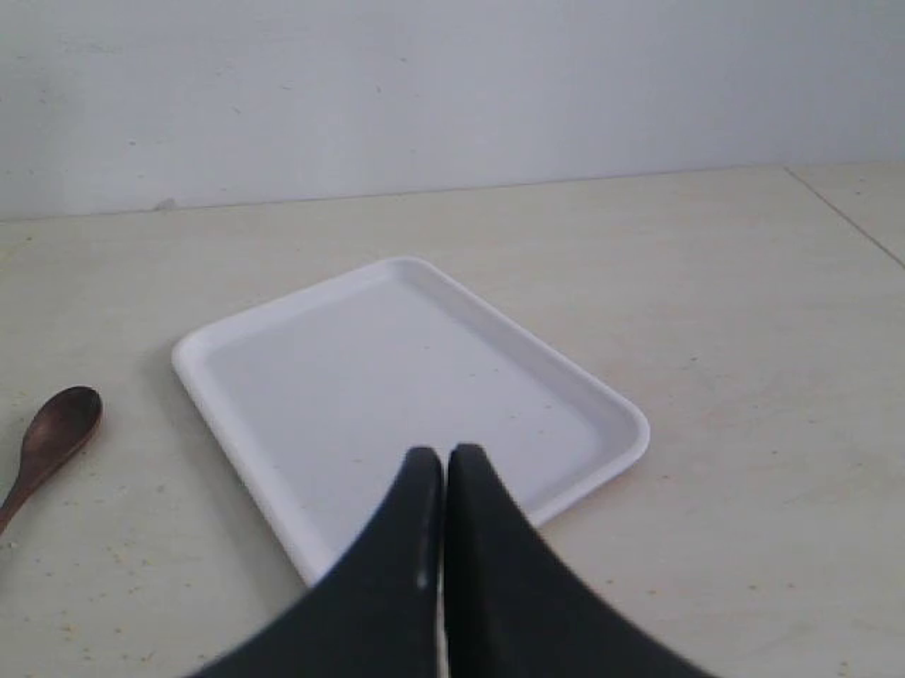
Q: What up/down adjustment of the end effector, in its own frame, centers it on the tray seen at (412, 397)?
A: 12.3 cm down.
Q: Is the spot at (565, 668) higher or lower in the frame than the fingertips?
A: Lower.
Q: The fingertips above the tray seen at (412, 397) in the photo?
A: No.
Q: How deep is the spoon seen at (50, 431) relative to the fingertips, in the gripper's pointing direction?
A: 24.5 cm.
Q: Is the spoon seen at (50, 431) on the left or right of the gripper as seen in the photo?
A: Left.
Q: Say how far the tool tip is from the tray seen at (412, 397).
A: 29.7 cm.
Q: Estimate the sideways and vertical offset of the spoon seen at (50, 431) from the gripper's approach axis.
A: 21.9 cm left, 12.9 cm down.
